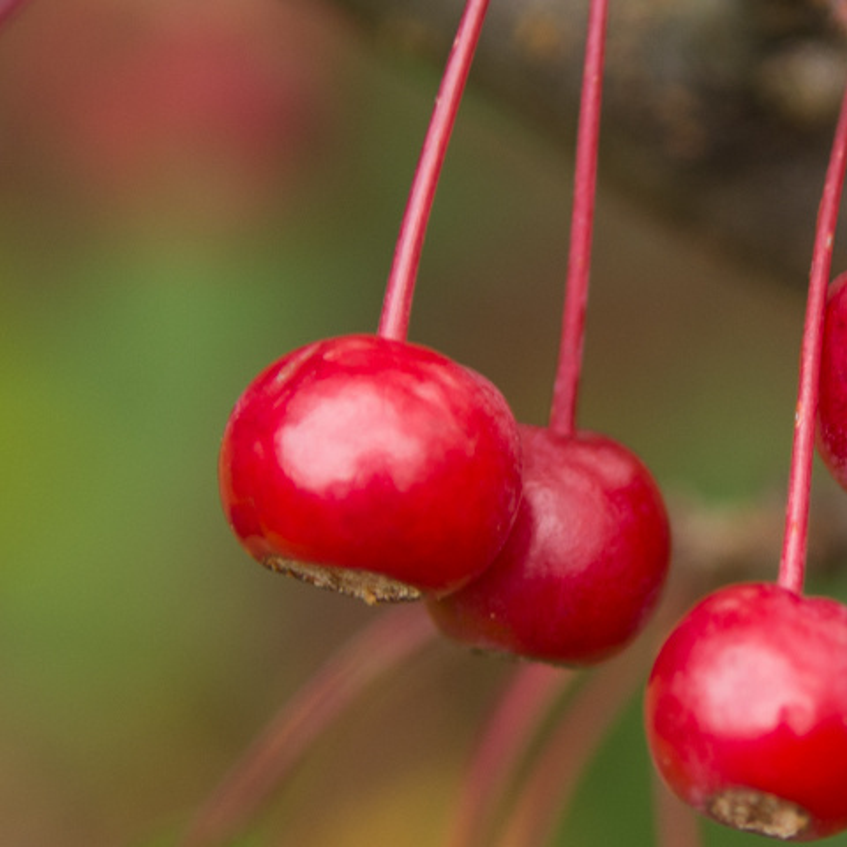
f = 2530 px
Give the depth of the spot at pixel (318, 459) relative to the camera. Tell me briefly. It's roughly 0.094 metres from the lens.
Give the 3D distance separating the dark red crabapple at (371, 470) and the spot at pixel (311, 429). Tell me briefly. ~0.003 metres
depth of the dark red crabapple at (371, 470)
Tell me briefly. It's about 0.093 metres away.
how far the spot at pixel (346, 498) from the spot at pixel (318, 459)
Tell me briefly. roughly 0.002 metres
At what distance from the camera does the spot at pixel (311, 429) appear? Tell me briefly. It's roughly 0.094 metres from the lens.
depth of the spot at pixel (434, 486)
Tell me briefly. Estimated at 0.094 metres.
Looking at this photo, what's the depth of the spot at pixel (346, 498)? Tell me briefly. Roughly 0.093 metres from the viewpoint.
